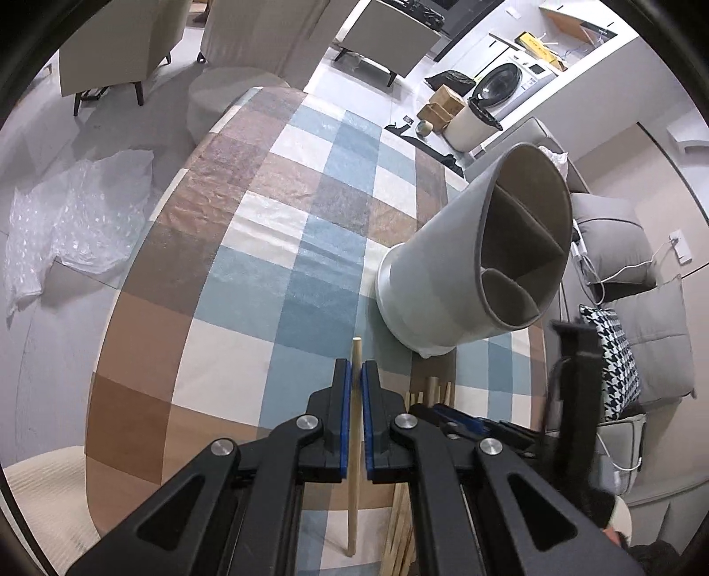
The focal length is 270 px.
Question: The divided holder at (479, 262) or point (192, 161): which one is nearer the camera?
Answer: The divided holder at (479, 262).

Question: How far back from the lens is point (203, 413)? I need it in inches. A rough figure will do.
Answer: ~6in.

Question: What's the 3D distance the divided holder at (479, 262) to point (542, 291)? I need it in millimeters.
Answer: ~93mm.

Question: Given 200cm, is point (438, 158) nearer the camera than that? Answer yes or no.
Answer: Yes.

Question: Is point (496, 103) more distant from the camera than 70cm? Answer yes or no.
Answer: Yes.

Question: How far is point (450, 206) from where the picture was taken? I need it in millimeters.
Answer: ~178mm.

